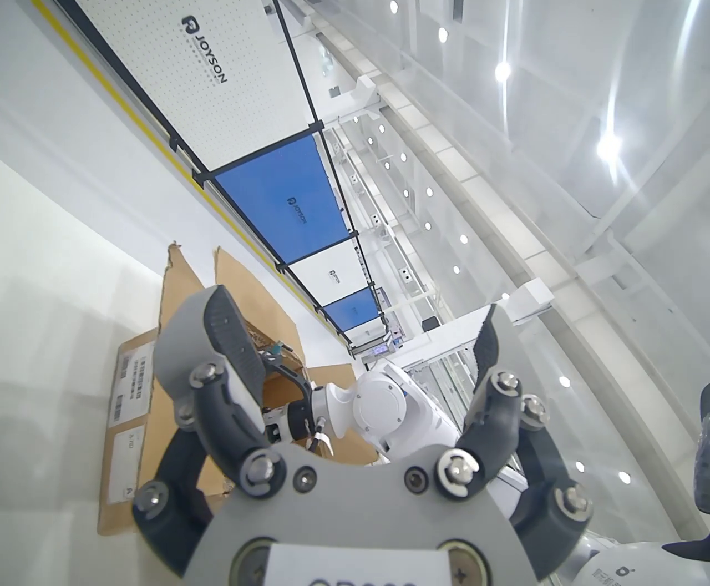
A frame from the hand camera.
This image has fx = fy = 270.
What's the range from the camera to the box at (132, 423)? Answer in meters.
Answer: Approximately 0.30 m
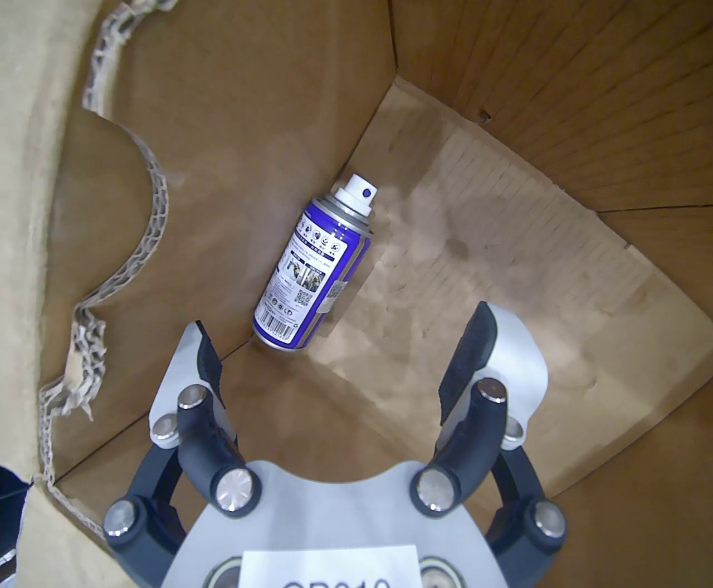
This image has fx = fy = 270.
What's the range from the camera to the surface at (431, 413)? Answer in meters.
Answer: Approximately 0.22 m
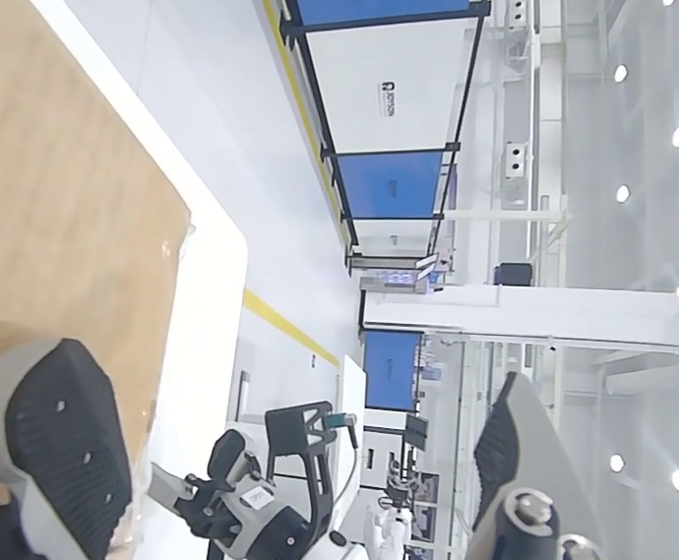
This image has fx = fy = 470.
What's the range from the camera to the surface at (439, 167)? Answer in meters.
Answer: Approximately 4.30 m
